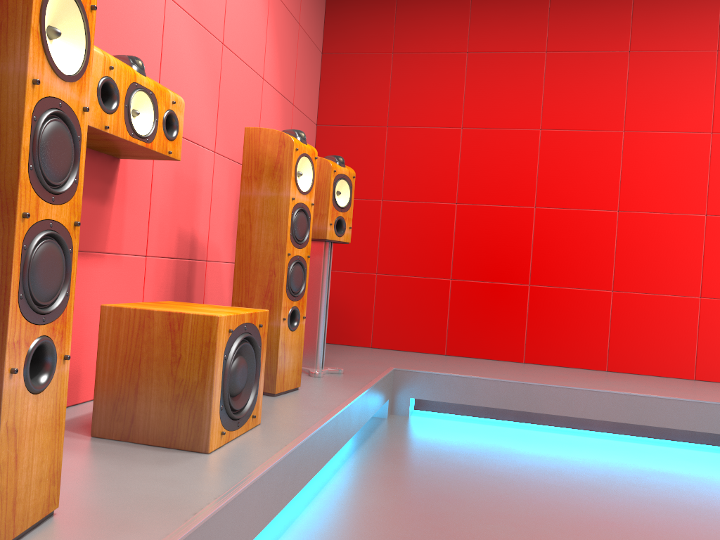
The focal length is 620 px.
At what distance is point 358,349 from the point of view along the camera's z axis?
4096 mm

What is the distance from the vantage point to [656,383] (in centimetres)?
351

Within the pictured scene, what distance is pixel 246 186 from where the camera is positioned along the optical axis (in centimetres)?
246

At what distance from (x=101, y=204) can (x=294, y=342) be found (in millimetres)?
893

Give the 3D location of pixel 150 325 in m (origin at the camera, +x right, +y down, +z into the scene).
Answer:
(-0.56, 0.15, 1.66)

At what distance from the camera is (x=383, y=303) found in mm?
4194

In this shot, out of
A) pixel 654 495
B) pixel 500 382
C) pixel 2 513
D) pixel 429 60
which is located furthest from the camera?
pixel 429 60

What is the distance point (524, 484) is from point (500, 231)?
202cm

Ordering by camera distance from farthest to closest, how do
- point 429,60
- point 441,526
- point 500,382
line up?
point 429,60 > point 500,382 > point 441,526

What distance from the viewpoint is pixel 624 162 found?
12.7 ft

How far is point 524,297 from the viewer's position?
399 centimetres

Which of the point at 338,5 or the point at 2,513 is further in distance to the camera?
the point at 338,5

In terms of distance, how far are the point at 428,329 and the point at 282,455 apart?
257cm

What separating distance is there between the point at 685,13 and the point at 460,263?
2050mm

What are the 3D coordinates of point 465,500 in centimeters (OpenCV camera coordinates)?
(36, 79, 212)

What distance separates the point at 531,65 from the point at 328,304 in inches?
86.1

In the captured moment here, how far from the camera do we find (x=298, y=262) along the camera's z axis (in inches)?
97.9

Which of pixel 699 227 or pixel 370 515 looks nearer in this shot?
pixel 370 515

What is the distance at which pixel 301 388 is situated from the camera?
2598mm

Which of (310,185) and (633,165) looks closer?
(310,185)

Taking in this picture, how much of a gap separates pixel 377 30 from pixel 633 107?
5.70ft

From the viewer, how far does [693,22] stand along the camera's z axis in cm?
381

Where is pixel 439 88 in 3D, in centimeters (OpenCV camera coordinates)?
(53, -121, 414)
